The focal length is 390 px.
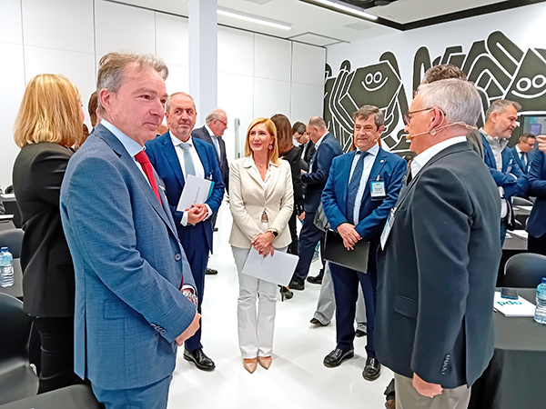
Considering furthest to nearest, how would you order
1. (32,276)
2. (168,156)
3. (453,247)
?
(168,156)
(32,276)
(453,247)

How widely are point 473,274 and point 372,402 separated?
1451 millimetres

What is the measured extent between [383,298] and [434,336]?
0.28 metres

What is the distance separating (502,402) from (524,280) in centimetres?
100

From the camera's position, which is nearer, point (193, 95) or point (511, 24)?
point (193, 95)

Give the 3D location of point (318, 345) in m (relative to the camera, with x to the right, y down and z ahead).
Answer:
(0.35, 1.10, 3.05)

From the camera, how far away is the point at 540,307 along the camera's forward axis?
69.7 inches

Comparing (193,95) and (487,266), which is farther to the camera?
(193,95)

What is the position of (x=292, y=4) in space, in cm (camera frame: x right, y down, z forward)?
(35, -354, 693)

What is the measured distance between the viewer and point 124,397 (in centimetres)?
125

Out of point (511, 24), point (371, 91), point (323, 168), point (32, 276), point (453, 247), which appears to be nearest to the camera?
point (453, 247)

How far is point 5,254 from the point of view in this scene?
6.90ft

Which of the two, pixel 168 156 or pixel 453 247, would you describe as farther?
pixel 168 156

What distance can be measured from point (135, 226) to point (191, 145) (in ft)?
4.94

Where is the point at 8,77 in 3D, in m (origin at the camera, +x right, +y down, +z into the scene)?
(-4.11, -1.98, 6.12)

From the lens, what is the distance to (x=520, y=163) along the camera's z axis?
4211 mm

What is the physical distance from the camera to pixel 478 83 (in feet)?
23.7

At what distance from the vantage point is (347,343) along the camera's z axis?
2814 mm

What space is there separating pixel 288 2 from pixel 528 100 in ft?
14.4

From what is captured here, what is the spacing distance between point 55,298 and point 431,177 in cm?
145

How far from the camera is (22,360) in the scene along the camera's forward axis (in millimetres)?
1795

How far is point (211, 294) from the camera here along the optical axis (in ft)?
13.3

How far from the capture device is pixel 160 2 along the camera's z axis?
6.78 m
